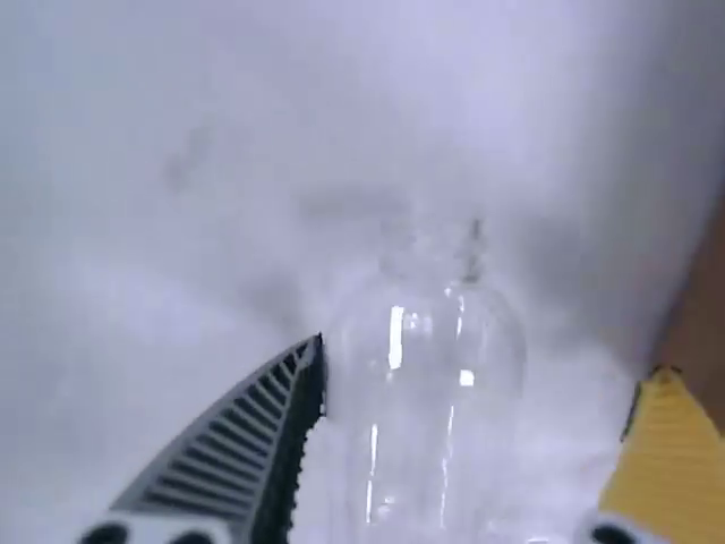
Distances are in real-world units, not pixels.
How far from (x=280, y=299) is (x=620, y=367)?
0.095 meters

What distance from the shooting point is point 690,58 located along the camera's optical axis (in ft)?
0.366

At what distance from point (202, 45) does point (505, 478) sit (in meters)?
0.143

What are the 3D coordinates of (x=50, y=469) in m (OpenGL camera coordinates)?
(-0.094, -0.059, -0.154)

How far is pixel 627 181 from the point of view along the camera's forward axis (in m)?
0.122

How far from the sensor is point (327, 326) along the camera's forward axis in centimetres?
13.6

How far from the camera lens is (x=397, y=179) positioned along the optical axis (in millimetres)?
121

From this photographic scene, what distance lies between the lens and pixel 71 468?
15.4cm

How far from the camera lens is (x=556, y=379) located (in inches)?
5.63

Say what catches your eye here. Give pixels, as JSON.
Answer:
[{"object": "clear bottle", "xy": [425, 453]}]

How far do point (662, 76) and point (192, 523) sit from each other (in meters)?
0.127

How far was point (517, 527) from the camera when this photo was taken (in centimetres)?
16.4

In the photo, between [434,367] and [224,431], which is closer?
[224,431]

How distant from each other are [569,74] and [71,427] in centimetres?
16.0

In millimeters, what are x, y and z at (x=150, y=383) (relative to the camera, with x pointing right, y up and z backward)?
(-59, -31, -142)

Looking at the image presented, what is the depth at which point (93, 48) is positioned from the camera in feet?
0.362

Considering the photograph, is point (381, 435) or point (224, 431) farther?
point (381, 435)

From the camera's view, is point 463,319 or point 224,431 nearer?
point 224,431
